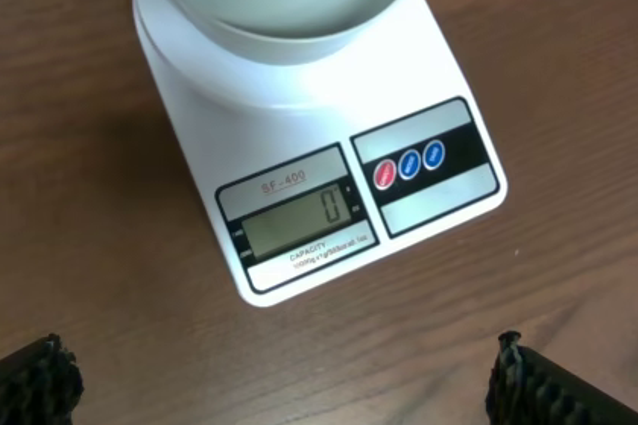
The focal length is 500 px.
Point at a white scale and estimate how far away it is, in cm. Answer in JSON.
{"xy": [339, 152], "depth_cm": 24.8}
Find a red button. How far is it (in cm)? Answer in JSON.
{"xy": [383, 176], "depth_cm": 25.0}
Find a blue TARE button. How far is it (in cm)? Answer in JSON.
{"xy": [433, 154], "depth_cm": 25.5}
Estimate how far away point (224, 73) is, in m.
0.236
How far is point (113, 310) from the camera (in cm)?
24.1
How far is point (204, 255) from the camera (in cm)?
25.1
